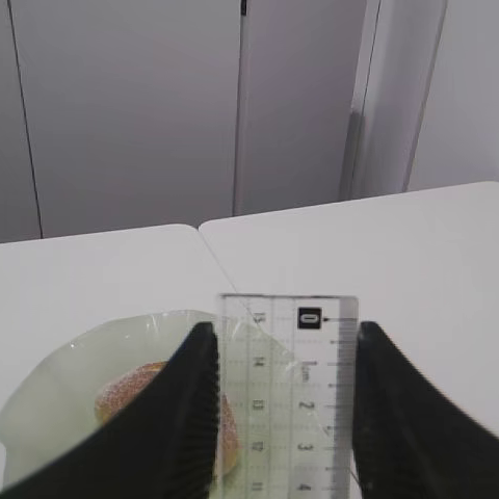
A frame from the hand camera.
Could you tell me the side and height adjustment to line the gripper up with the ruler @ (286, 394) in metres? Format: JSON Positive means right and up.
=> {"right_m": 0.000, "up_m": -0.006}
